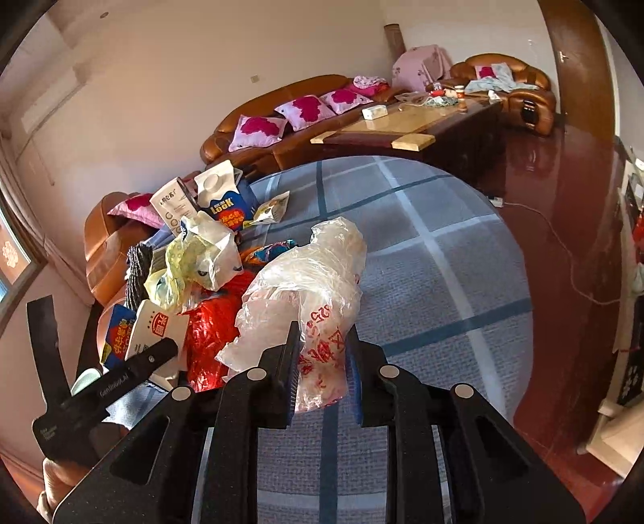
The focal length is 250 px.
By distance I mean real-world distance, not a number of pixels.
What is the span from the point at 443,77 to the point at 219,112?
2.998m

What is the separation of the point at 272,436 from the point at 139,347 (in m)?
0.139

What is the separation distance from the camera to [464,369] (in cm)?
12.7

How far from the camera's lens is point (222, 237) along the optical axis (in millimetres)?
217

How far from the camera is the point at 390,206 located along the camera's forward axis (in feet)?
0.934

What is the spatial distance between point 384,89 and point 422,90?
0.734 meters

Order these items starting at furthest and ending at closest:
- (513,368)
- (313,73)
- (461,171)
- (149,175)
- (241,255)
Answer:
(313,73) > (149,175) > (461,171) > (241,255) > (513,368)

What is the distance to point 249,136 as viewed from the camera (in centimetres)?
192.9

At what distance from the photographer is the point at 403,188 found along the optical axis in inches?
11.88

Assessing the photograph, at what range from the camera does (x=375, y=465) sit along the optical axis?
10.5 centimetres

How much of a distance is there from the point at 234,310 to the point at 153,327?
8.3cm

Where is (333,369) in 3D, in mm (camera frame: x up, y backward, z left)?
(-48, -106, -7)

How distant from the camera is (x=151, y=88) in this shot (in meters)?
1.633

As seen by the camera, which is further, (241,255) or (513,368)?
(241,255)

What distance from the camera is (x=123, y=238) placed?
1.078 meters

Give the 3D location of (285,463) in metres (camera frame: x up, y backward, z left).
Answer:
(-0.128, -0.122, 0.021)

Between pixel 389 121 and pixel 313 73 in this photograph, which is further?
pixel 313 73
